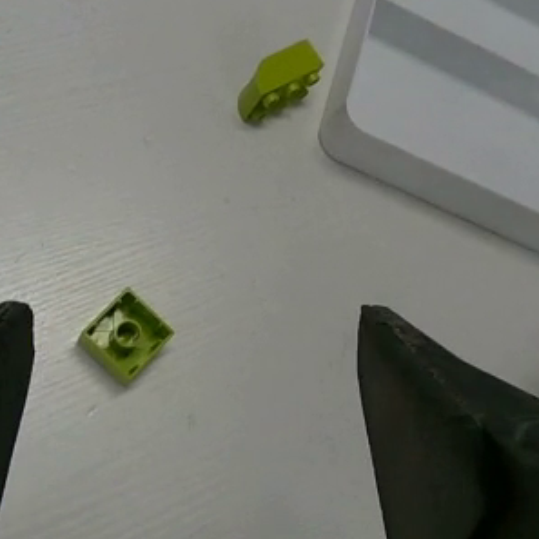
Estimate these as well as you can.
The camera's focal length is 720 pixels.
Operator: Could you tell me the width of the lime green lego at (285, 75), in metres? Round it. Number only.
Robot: 0.03
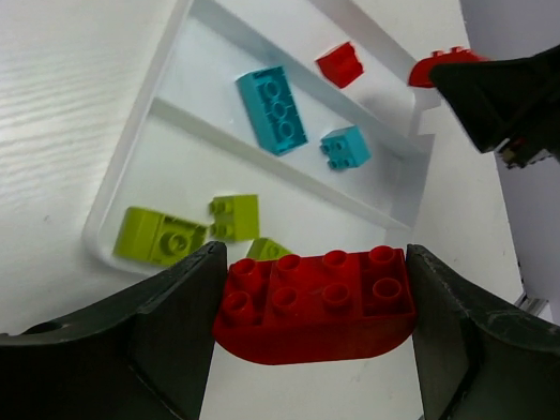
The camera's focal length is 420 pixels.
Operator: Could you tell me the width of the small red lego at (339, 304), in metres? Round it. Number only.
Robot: 0.03
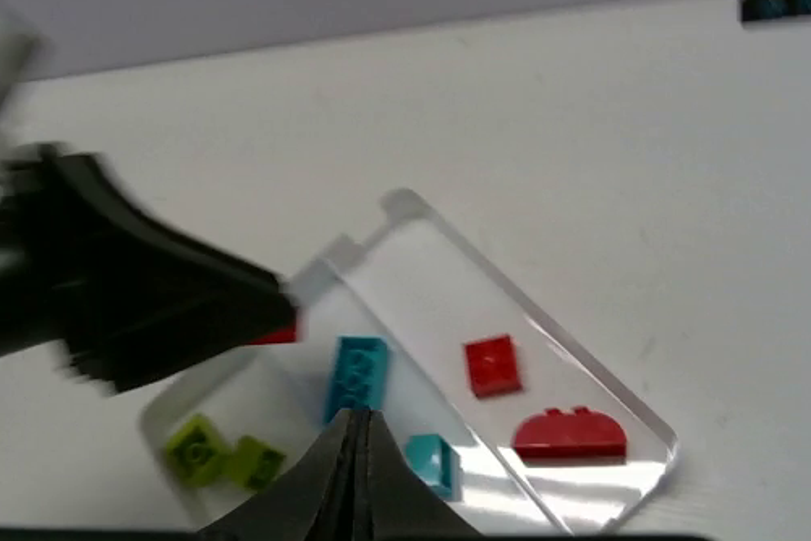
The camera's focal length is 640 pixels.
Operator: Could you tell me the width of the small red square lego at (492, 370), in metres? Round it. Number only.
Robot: 0.03
